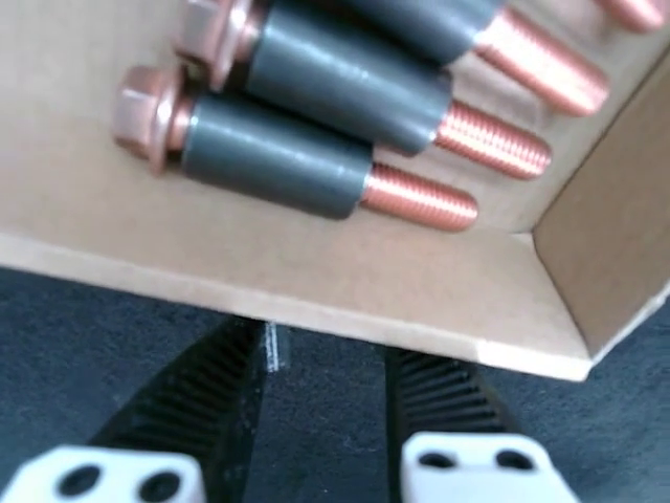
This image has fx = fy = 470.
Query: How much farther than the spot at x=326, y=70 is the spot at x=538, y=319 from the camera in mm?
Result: 22 mm more distance.
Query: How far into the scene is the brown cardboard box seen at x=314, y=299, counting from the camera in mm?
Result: Depth: 96 mm.
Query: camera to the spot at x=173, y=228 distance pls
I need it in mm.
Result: About 98 mm from the camera.
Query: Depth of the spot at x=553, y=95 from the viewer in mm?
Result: Roughly 105 mm from the viewpoint.
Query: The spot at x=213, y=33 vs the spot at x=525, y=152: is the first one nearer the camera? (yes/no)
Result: yes
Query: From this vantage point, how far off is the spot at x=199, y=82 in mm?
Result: It's 103 mm away.
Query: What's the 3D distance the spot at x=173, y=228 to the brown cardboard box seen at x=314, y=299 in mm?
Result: Straight line: 33 mm.
